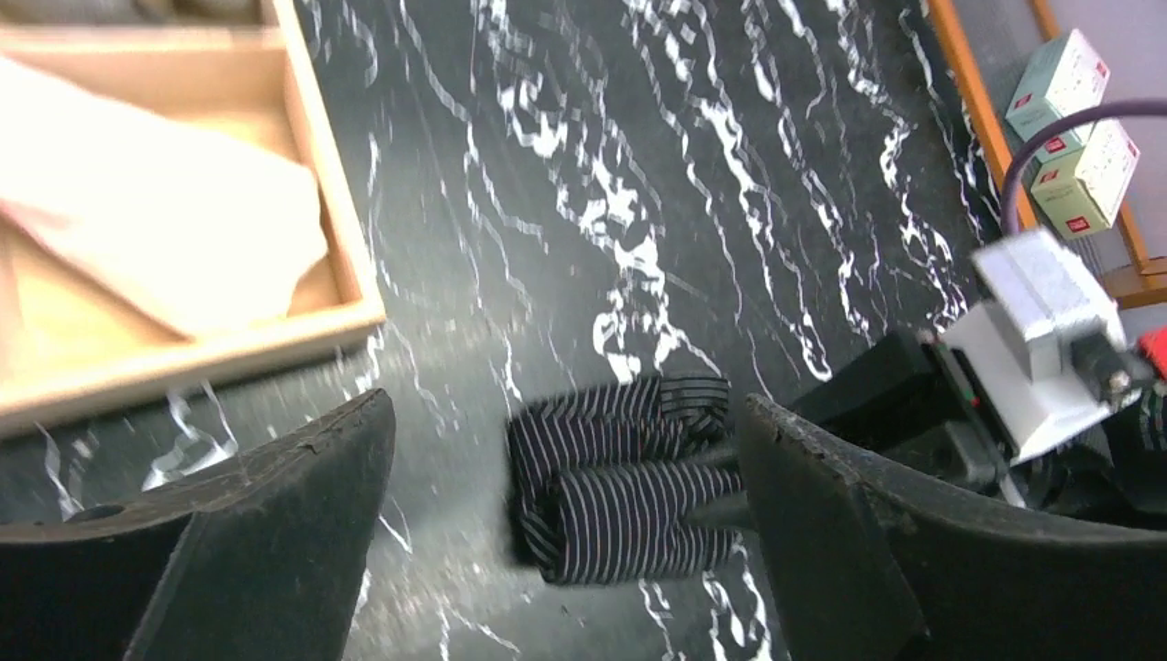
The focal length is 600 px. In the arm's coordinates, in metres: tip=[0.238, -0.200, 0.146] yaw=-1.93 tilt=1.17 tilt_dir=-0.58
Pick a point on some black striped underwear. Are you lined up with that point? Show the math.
Black striped underwear: at (602, 441)
Where the gripper would land if lowered straight down: (432, 439)
Offset right in the picture ≈ 0.081 m
Offset up in the picture ≈ 0.001 m
Picture right, in the arm's axes = (cos(yaw), sin(yaw)) = (cos(-1.93), sin(-1.93)) = (-0.352, -0.936)
Picture up, in the arm's axes = (-sin(yaw), cos(yaw)) = (0.936, -0.352)
Move = offset right * picture right + offset up * picture up = 0.081 * (-0.352, -0.936) + 0.001 * (0.936, -0.352) = (-0.028, -0.076) m
Target = tip + move = (0.238, -0.200) + (-0.028, -0.076) = (0.210, -0.276) m
Distance to move = sqrt((-0.028)^2 + (-0.076)^2) = 0.081 m
Lined up (within 0.02 m)? 0.081 >= 0.02, so no
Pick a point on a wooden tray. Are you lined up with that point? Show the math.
Wooden tray: at (225, 79)
Where the gripper would land if lowered straight down: (432, 439)
Offset right in the picture ≈ -0.097 m
Offset up in the picture ≈ 0.135 m
Picture right, in the arm's axes = (cos(yaw), sin(yaw)) = (cos(-1.93), sin(-1.93)) = (-0.352, -0.936)
Picture up, in the arm's axes = (-sin(yaw), cos(yaw)) = (0.936, -0.352)
Move = offset right * picture right + offset up * picture up = -0.097 * (-0.352, -0.936) + 0.135 * (0.936, -0.352) = (0.161, 0.043) m
Target = tip + move = (0.238, -0.200) + (0.161, 0.043) = (0.399, -0.157) m
Distance to move = sqrt(0.161^2 + 0.043^2) = 0.167 m
Lined up (within 0.02 m)? 0.167 >= 0.02, so no
